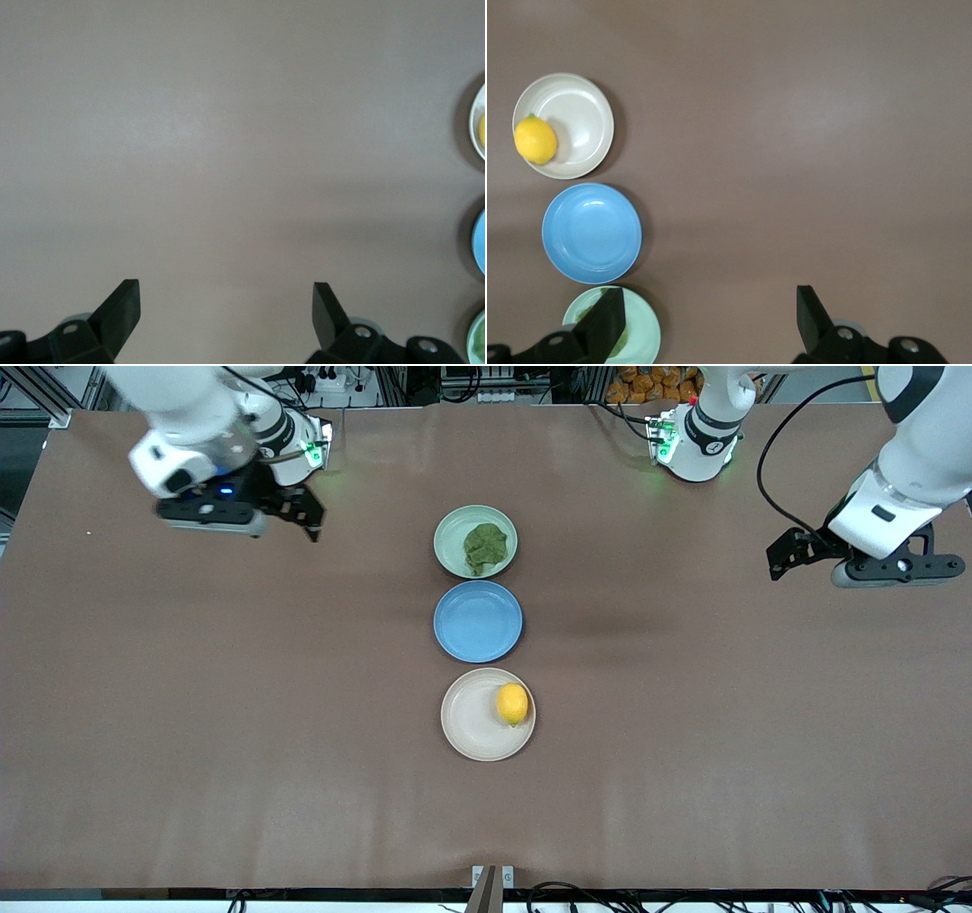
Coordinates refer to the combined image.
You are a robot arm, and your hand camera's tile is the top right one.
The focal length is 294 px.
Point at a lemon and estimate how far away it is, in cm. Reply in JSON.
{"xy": [535, 140], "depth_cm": 46.7}
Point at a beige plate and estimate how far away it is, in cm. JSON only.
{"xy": [581, 115], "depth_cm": 49.5}
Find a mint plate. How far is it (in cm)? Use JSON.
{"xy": [644, 334], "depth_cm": 52.9}
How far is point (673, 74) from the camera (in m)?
0.491
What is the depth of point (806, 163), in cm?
49.4
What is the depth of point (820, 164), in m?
0.494
